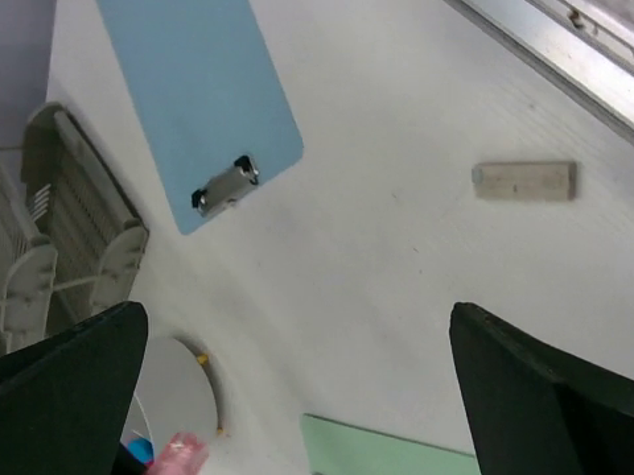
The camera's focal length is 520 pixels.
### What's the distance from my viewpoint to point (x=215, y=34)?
In this image, the depth of point (x=215, y=34) is roughly 45.9 cm.

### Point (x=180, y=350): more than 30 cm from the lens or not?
yes

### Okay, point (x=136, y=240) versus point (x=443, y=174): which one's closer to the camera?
Between point (x=136, y=240) and point (x=443, y=174), the one that comes first in depth is point (x=443, y=174).

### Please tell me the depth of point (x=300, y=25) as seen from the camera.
Point (x=300, y=25) lies at roughly 39.1 cm from the camera.

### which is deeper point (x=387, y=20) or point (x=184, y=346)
Of point (x=387, y=20) and point (x=184, y=346), the camera is farther from point (x=184, y=346).

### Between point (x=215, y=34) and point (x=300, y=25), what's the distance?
The Euclidean distance from point (x=215, y=34) to point (x=300, y=25) measures 10.4 cm.

